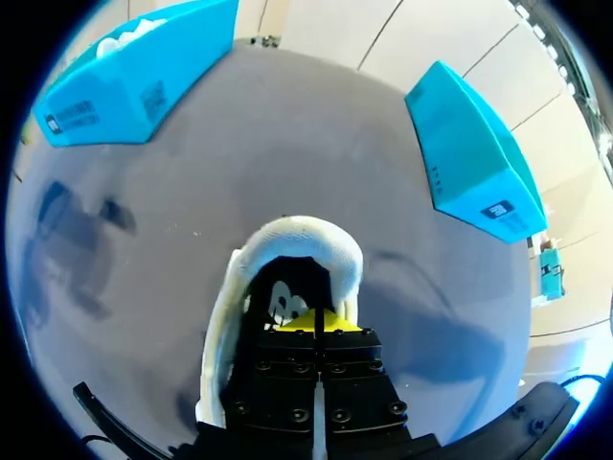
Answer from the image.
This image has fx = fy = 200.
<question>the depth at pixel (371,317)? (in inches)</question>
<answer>7.5 inches</answer>
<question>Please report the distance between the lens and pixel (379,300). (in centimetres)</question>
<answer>20.0 centimetres</answer>
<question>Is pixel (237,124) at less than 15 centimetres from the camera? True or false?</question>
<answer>false</answer>
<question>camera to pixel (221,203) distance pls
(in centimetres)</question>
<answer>17.5 centimetres</answer>
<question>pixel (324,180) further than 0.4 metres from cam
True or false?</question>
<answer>false</answer>
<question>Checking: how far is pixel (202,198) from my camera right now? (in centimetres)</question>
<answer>17.0 centimetres</answer>
